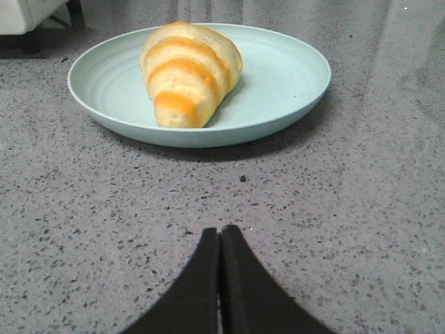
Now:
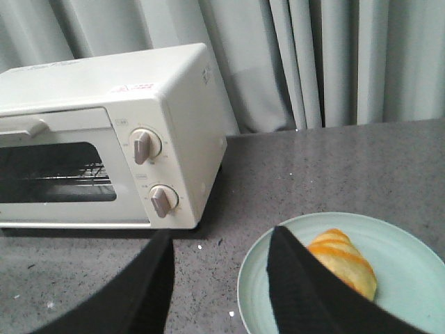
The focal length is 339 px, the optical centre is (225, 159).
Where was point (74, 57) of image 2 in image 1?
out of view
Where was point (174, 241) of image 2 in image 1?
[1, 60]
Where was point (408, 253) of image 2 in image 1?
[279, 53]
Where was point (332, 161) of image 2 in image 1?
[212, 9]
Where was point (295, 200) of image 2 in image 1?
hidden
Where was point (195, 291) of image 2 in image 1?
[17, 94]
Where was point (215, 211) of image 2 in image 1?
[65, 40]
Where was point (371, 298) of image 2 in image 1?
[235, 76]
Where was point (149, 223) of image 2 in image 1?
out of view
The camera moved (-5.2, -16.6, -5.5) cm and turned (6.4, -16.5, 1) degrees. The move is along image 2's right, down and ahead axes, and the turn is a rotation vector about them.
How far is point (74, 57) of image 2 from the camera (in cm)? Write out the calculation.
In image 1: out of view, so can't triangulate
Depth ≈ 70.7 cm
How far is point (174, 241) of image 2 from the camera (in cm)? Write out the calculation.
In image 1: (1, 60)
Lens distortion: small
Corrected for the turn = (1, 60) rotated by (-6.4, 16.5, -1) degrees = (124, 112)
Shift in y = 112 - 241 = -129 px
Pixels from centre = 112 - 159 = -47 px
Depth = (focal length · move down - pixels from centre · move ahead) / shift = (339 · (-16.6) - (-47) · (-5.5)) / (-129) = (-5627.4 - 258.5) / (-129) = -5885.9 / (-129) = 45.6 cm
